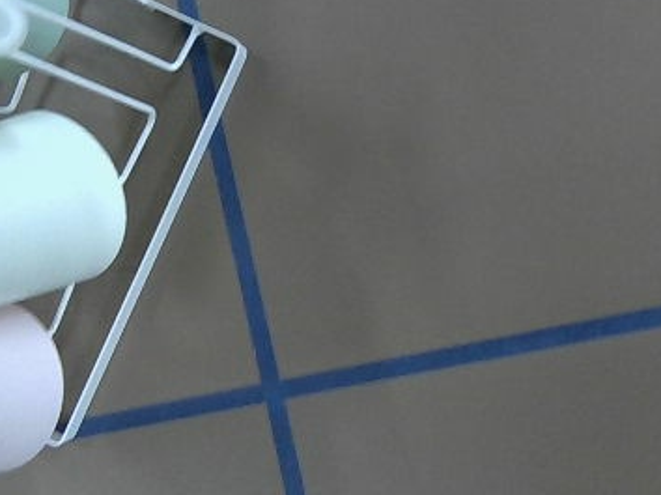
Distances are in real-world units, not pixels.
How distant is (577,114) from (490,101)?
0.135ft

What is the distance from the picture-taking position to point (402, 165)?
1.388ft

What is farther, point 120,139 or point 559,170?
point 120,139

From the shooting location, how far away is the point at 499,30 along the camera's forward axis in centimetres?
41.6

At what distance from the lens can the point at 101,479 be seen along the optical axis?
0.45 metres

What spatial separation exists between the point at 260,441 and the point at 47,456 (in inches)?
4.52

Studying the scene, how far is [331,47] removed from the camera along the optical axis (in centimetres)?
42.9

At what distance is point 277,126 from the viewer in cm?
43.4

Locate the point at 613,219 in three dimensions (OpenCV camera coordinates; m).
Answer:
(0.132, -0.013, 0.407)

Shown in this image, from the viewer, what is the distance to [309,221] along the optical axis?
43.1cm

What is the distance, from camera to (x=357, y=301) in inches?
16.79

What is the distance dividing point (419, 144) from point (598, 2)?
106 mm

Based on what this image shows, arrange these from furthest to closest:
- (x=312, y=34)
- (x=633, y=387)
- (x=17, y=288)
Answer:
(x=312, y=34) → (x=633, y=387) → (x=17, y=288)

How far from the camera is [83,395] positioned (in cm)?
44.1

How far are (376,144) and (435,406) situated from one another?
0.13 meters

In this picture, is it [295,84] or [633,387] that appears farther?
[295,84]

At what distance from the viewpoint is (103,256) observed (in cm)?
35.0

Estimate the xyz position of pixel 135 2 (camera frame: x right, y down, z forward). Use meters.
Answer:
(-0.100, -0.126, 0.444)

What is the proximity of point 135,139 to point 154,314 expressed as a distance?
91mm

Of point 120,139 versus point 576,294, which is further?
point 120,139

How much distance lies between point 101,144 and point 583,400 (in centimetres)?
27.1

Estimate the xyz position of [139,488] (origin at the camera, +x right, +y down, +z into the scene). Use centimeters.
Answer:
(-9.8, 12.3, 44.5)

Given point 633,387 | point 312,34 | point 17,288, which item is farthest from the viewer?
point 312,34
